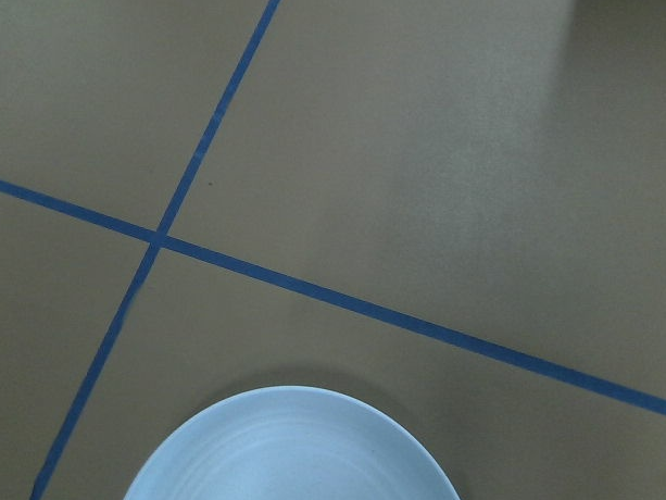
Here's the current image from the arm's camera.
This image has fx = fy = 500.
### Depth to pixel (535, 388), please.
~340 mm

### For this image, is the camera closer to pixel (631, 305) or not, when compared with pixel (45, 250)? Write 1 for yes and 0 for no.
1

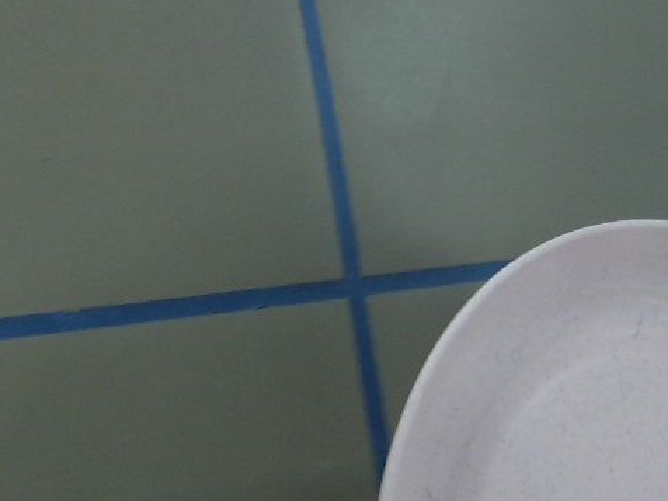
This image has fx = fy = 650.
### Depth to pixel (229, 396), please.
~301 mm

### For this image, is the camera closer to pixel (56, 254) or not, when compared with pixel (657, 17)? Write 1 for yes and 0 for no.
1

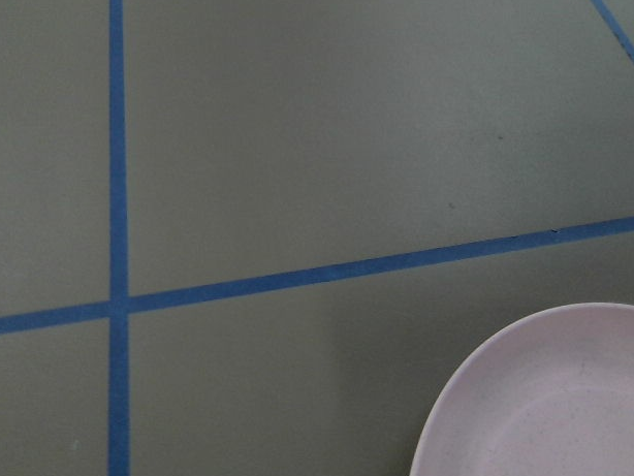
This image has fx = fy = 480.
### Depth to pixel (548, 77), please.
~335 mm

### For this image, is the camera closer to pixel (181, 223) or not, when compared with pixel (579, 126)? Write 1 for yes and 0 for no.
1

